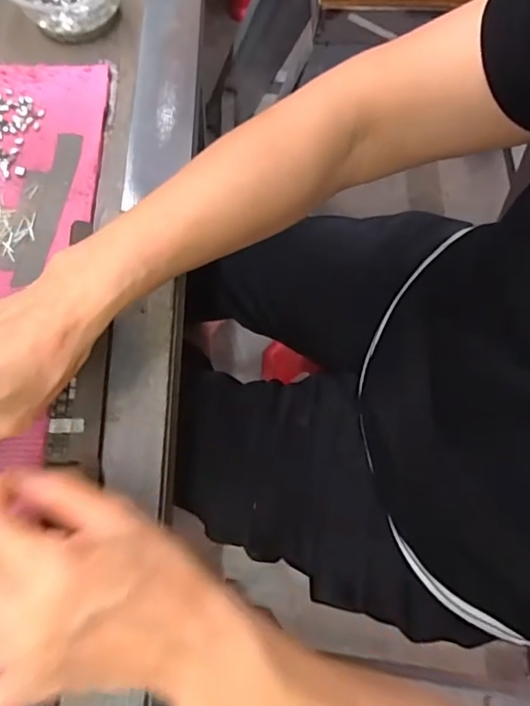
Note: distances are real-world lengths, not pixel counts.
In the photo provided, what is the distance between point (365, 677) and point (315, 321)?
0.358 m

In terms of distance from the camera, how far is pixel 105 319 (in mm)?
268

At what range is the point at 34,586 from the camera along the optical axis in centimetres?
22.2

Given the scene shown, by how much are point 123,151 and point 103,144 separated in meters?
0.018

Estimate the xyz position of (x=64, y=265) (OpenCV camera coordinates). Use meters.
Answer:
(-0.109, -0.048, 0.266)

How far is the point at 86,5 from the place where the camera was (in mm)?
382

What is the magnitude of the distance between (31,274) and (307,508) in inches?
12.23

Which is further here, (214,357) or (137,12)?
(214,357)

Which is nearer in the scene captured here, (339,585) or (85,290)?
(85,290)

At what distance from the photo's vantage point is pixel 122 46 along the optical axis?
0.383 meters

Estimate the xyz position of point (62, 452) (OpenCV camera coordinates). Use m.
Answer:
(-0.122, 0.058, 0.309)

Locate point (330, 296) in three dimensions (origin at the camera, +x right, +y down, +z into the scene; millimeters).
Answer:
(72, -67, 584)

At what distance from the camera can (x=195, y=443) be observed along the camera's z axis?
1.565ft

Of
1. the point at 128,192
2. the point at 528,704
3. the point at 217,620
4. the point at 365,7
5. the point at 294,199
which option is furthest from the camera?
the point at 528,704

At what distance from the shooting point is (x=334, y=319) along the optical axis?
58.5 centimetres

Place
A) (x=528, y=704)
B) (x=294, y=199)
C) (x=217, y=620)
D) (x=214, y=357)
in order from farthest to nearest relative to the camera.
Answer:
1. (x=214, y=357)
2. (x=528, y=704)
3. (x=294, y=199)
4. (x=217, y=620)

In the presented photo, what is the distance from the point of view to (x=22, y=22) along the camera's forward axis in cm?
37.4

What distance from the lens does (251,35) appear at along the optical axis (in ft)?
2.784

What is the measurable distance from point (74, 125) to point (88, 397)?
207mm

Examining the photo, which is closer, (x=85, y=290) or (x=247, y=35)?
(x=85, y=290)

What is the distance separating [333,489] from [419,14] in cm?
47.2

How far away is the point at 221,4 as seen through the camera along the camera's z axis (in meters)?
1.270

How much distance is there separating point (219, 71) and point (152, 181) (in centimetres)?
85.1
